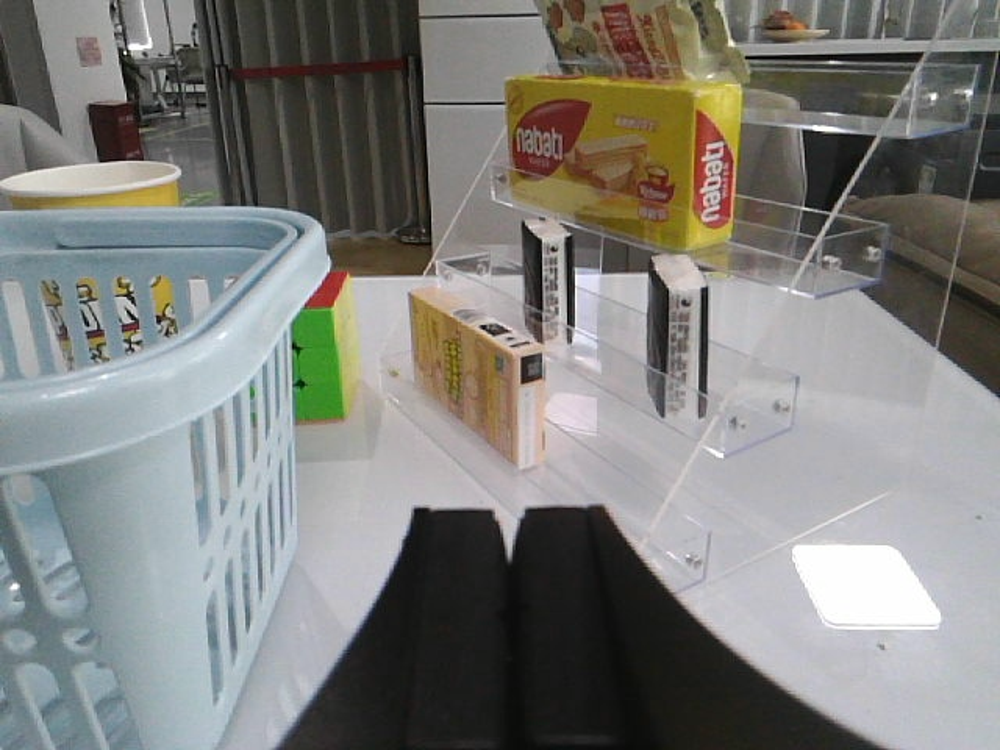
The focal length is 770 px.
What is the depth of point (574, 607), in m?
0.092
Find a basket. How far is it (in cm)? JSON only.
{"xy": [147, 441], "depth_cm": 22.3}
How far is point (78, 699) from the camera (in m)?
0.262
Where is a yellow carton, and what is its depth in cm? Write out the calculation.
Pixel: (630, 157)
Endpoints: (618, 234), (624, 79)
Apparent span = sqrt((624 - 618)**2 + (234 - 79)**2) = 155 px
True span ~ 9.4 cm
Depth = focal length * true span / apparent span = 770 * 9.4 / 155 = 46.7 cm
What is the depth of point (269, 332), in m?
0.266
